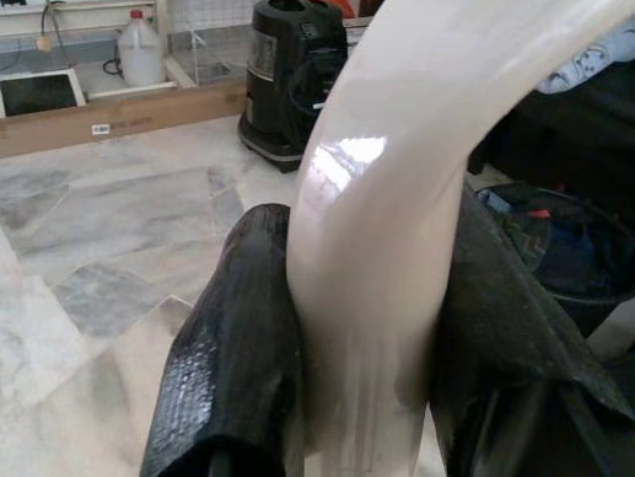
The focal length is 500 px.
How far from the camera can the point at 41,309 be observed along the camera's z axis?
3.094ft

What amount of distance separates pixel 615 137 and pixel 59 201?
118.9 cm

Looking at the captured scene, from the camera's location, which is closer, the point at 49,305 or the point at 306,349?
the point at 306,349

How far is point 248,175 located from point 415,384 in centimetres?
131.2

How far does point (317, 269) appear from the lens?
6.3cm

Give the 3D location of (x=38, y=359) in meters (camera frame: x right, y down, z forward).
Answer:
(-0.493, 0.214, 0.860)

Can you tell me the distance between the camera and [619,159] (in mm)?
852

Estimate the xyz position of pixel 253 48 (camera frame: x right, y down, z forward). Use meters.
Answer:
(-0.170, -0.506, 1.308)

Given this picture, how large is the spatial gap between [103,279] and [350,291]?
41.56 inches

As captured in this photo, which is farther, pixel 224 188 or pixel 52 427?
pixel 224 188

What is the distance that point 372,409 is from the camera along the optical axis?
2.83 inches

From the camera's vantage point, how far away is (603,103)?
823mm

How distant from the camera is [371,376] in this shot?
0.07 m

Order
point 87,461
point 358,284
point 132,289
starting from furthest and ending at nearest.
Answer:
point 132,289, point 87,461, point 358,284

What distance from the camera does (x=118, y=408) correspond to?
805 millimetres

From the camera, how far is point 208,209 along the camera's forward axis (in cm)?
122.1

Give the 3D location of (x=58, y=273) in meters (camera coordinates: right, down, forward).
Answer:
(-0.542, 0.073, 1.016)

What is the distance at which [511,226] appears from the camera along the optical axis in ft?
2.73

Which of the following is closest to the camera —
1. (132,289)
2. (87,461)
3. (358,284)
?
(358,284)

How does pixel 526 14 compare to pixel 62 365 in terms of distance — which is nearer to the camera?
pixel 526 14

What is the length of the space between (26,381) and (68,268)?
0.902ft

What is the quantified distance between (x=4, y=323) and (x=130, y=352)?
25.6cm
